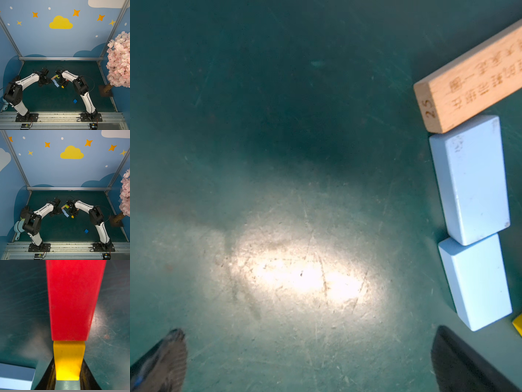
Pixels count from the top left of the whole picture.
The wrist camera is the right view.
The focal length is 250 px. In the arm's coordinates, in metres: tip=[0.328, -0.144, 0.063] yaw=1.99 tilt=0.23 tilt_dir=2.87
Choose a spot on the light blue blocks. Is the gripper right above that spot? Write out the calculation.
Light blue blocks: at (470, 178)
Spot straight below the gripper: (299, 251)
Gap right in the image ≈ 0.087 m
Gap up in the image ≈ 0.040 m
Image right, in the arm's axes = (cos(yaw), sin(yaw)) = (cos(1.99), sin(1.99)) = (-0.407, 0.913)
Image up, in the arm's axes = (-sin(yaw), cos(yaw)) = (-0.913, -0.407)
Move = gap right × image right + gap up × image up = 0.087 × (-0.407, 0.913) + 0.040 × (-0.913, -0.407) = (-0.072, 0.063) m
Goal = tip + move = (0.328, -0.144) + (-0.072, 0.063) = (0.256, -0.081) m
Length of the move = √((-0.072)² + 0.063²) = 0.096 m
Lined up (within 0.02 m)? 0.096 ≥ 0.02, so no
